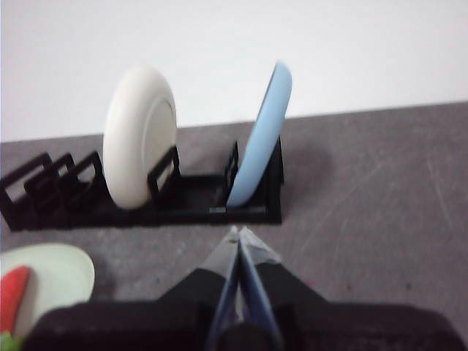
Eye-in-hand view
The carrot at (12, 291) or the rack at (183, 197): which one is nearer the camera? The carrot.
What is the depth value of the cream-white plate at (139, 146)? Roughly 38.8 cm.
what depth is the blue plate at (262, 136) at Roughly 33.9 cm.
